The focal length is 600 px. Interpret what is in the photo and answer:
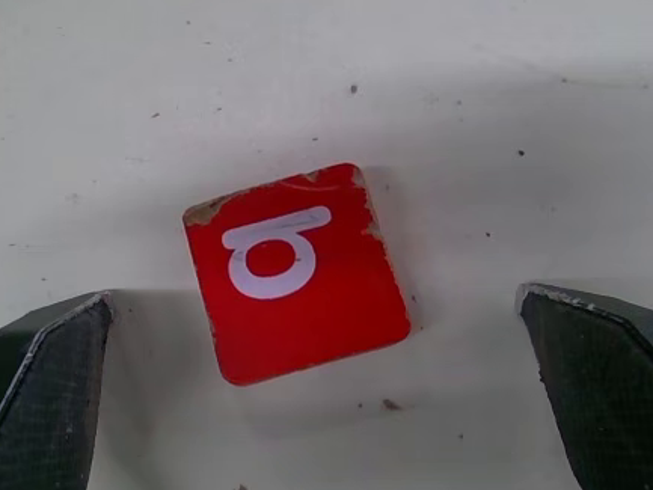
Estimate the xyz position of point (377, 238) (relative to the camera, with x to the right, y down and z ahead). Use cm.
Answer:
(0.8, -0.1, 10.2)

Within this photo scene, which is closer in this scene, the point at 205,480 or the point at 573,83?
the point at 205,480

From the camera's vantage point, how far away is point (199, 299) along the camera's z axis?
10.3cm

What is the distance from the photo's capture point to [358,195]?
10.5 cm

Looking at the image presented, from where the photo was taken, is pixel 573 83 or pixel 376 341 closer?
pixel 376 341

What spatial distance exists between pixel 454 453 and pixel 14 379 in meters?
0.070

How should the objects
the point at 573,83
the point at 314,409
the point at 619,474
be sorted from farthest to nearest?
the point at 573,83 → the point at 314,409 → the point at 619,474

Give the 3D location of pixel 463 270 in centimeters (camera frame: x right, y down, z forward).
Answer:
(2.4, 0.5, 10.9)

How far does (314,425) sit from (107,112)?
7.0 centimetres

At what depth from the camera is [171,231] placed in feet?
0.350

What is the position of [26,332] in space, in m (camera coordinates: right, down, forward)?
(-0.038, 0.011, 0.071)

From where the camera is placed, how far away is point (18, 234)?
0.104 m

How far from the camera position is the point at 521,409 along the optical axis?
0.102 m

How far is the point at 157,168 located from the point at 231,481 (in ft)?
0.190

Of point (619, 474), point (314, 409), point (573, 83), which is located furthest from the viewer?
point (573, 83)

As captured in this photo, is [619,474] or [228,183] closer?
[619,474]

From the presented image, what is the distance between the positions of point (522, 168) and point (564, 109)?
0.016 metres

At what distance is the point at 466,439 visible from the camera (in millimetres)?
100

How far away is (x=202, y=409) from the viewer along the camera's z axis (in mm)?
98

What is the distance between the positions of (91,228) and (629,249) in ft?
0.322

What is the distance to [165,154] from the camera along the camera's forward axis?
0.111 metres

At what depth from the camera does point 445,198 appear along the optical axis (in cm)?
11.3
